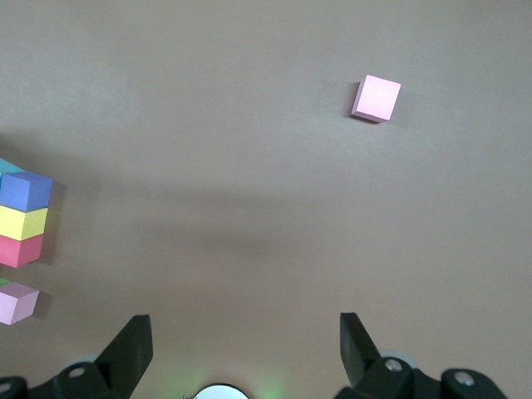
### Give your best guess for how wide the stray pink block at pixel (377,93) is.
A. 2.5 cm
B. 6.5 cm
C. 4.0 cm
B

